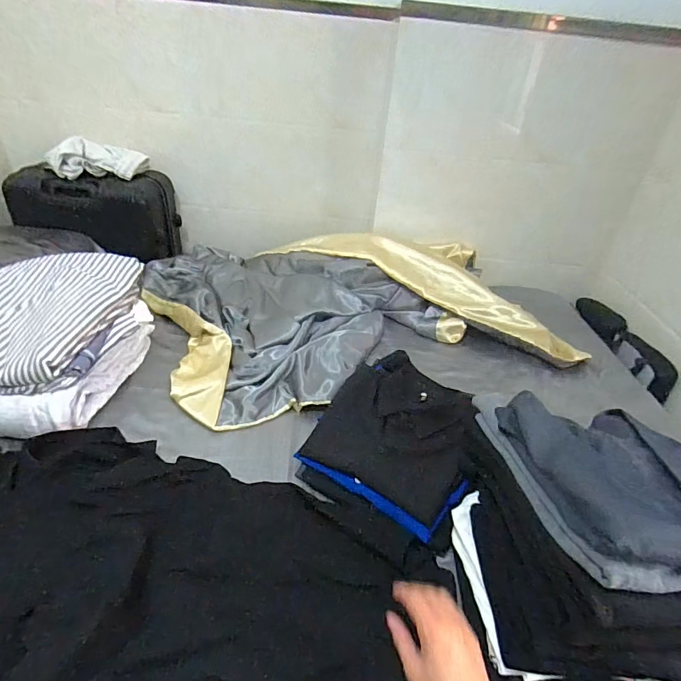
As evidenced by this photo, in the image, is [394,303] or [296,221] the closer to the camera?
[394,303]

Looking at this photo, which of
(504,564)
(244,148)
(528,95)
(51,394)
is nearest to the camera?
(504,564)

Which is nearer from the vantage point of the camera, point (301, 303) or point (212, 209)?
point (301, 303)

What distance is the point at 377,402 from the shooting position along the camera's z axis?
2.685ft

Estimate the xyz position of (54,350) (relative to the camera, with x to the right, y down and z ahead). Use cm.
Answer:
(-49.8, 1.8, 74.9)

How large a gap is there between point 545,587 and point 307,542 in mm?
320

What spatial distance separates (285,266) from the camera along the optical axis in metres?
1.288

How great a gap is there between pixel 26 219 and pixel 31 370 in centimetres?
89.6

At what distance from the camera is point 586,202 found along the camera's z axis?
1.347 metres

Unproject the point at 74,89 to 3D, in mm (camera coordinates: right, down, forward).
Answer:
(-904, -853, 1458)

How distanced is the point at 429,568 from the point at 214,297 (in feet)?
2.724

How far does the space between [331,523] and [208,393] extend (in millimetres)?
372

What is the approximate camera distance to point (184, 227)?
1.688 meters

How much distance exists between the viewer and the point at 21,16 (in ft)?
4.418

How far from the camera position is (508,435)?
611 mm

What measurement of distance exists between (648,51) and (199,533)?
152.7cm

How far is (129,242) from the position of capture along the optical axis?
55.78 inches

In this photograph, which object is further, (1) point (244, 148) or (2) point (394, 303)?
(1) point (244, 148)

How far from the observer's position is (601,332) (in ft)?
4.307

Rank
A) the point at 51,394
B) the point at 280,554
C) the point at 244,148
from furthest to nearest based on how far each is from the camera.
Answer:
the point at 244,148
the point at 51,394
the point at 280,554

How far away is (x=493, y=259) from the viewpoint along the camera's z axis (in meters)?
1.464

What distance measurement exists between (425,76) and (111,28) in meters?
0.983

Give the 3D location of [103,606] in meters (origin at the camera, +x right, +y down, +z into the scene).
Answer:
(-0.284, 0.319, 0.515)
